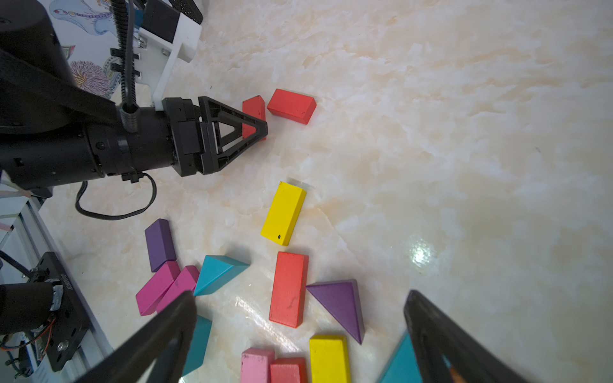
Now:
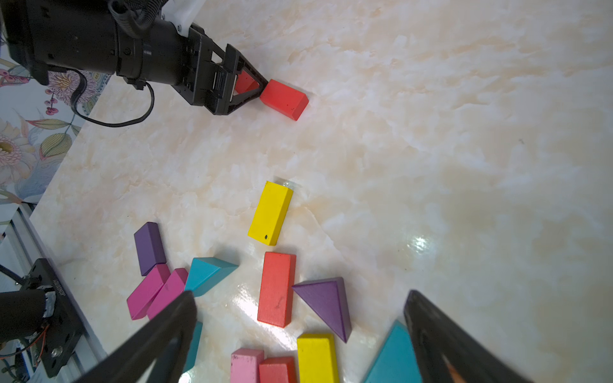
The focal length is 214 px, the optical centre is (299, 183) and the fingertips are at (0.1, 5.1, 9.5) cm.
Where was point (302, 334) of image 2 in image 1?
[314, 335]
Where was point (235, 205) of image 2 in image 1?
[247, 204]
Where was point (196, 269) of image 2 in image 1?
[208, 267]
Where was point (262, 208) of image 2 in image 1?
[275, 208]
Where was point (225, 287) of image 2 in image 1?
[236, 285]
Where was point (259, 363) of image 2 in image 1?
[270, 363]
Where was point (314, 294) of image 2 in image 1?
[328, 295]
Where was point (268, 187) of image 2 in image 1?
[281, 188]
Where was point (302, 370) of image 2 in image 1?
[315, 371]
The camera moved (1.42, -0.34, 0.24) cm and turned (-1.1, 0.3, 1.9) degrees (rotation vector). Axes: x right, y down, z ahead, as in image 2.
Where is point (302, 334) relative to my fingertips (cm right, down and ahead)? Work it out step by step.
Match in image 1: (314, 335)
Lens distortion: small
With the camera's turn undone = (314, 335) rotated by (1.1, -0.3, -1.9) degrees = (318, 328)
Parallax in x = 318 - 302 = 16 px
Pixels from centre = 318 - 299 = 19 px
Depth = (focal length * move right - pixels from centre * move ahead) / parallax = (214 * 1.42 - 19 * 0.24) / 16 = (303.88 - 4.56) / 16 = 299.32 / 16 = 18.7 cm
Right of the camera: about 0.3 cm
Down from the camera: about 12.3 cm
From the fingertips = (right, down, depth) - fingertips = (0.3, 12.3, 18.7) - (0.1, 5.1, 9.5) = (0.2, 7.2, 9.2) cm
Is that point where the fingertips would close? no
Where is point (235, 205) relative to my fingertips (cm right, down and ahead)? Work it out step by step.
Match in image 1: (247, 204)
Lens distortion: small
With the camera's turn undone = (247, 204) rotated by (1.1, -0.3, -1.9) degrees = (247, 202)
Parallax in x = 247 - 235 = 12 px
Pixels from centre = 247 - 299 = -52 px
Depth = (focal length * move right - pixels from centre * move ahead) / parallax = (214 * 1.42 - (-52) * 0.24) / 12 = (303.88 - (-12.48)) / 12 = 316.36 / 12 = 26.4 cm
Right of the camera: about -7.8 cm
Down from the camera: about 2.4 cm
From the fingertips = (right, down, depth) - fingertips = (-7.8, 2.4, 26.4) - (0.1, 5.1, 9.5) = (-7.9, -2.7, 16.9) cm
Is that point where the fingertips would close? no
